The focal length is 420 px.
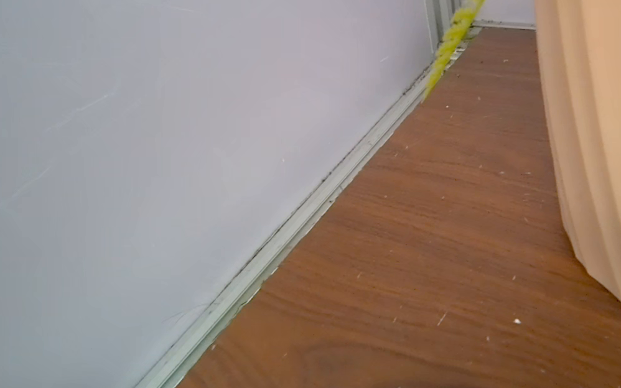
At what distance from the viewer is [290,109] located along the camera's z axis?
367mm

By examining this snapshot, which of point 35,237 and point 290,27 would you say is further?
point 290,27

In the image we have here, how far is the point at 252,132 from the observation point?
348 millimetres

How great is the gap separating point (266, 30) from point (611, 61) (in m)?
0.269

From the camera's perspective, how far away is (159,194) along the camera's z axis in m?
0.312

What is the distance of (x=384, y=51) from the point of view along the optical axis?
434 millimetres

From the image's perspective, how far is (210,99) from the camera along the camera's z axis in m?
0.321

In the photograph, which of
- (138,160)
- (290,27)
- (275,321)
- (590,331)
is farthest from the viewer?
(290,27)

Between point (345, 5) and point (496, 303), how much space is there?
0.936 ft

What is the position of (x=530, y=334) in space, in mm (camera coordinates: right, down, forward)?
(112, 69, 196)

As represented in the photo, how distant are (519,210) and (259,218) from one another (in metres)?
0.207

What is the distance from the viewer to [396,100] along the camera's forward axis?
1.492ft

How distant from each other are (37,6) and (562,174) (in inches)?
10.54

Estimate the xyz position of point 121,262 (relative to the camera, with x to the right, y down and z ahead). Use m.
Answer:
(-0.113, 0.040, 0.304)

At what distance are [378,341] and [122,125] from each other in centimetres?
19.3

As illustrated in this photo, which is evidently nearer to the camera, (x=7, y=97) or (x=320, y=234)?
(x=7, y=97)

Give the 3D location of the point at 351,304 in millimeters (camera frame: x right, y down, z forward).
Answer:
(26, 63, 256)

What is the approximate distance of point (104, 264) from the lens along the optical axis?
29.7cm

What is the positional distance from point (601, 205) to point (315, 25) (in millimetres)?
281

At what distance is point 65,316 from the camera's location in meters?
0.288

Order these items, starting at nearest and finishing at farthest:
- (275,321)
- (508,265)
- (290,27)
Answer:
(508,265) → (275,321) → (290,27)

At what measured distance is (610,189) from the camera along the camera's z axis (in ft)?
0.456

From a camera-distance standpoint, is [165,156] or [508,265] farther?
[165,156]
